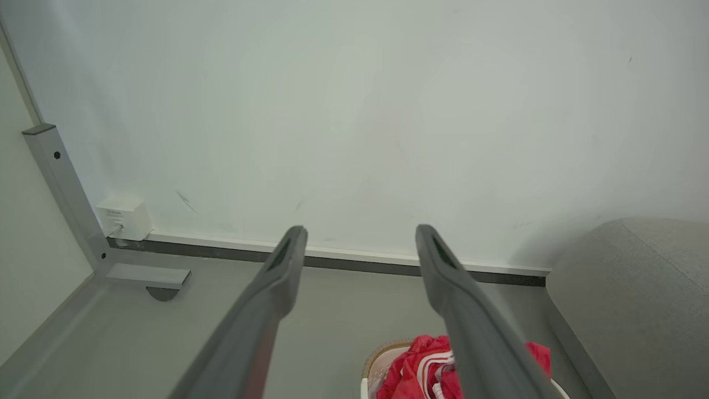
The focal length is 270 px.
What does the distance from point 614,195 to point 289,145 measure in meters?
0.796

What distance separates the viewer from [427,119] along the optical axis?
0.551 meters

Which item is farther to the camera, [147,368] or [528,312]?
[528,312]

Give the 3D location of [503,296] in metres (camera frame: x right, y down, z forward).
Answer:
(0.425, 0.245, 0.768)

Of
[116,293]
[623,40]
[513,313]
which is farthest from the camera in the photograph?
[513,313]

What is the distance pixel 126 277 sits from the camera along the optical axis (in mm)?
563

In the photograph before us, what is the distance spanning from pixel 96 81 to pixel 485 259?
0.997m

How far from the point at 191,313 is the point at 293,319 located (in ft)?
0.752

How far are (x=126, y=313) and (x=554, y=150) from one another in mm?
1012

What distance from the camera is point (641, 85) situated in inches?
20.05

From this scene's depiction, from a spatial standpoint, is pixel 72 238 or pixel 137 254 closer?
pixel 72 238

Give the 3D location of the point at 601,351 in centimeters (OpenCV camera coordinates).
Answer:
(46.8, 26.7, 49.1)

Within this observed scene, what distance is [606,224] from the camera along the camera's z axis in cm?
55.8

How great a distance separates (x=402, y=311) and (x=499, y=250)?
0.323 m

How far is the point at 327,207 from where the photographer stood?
26.13 inches

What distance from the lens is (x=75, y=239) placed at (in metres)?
0.493

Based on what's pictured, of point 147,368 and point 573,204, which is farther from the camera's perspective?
point 573,204

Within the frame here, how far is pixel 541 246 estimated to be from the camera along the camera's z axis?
0.743m

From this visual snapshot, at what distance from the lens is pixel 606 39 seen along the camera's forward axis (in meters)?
0.468

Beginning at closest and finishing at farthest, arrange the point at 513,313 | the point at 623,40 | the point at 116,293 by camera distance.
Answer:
the point at 623,40, the point at 116,293, the point at 513,313

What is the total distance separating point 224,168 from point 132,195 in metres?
0.256

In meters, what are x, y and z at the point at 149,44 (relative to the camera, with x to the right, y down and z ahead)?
(-0.375, -0.302, 0.471)

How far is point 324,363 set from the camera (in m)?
0.550
